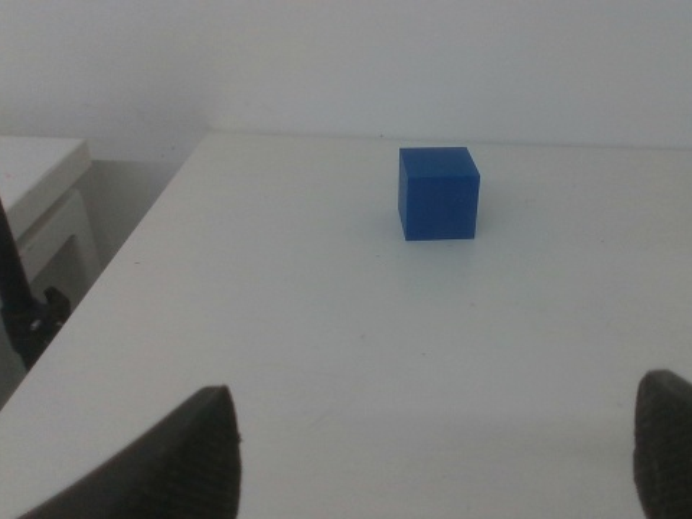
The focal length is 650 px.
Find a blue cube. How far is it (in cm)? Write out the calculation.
Position in the image: (438, 173)
Endpoints: (438, 147), (438, 238)
Apparent span = 238 - 147 = 91 px
Actual span ~ 6.8 cm
Distance from the camera = focal length * actual span / apparent span = 650 * 6.8 / 91 = 48.6 cm
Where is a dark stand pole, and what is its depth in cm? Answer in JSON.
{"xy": [35, 319], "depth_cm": 46.7}
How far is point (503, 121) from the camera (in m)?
0.619
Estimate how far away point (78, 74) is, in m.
0.604
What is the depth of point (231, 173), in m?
0.567
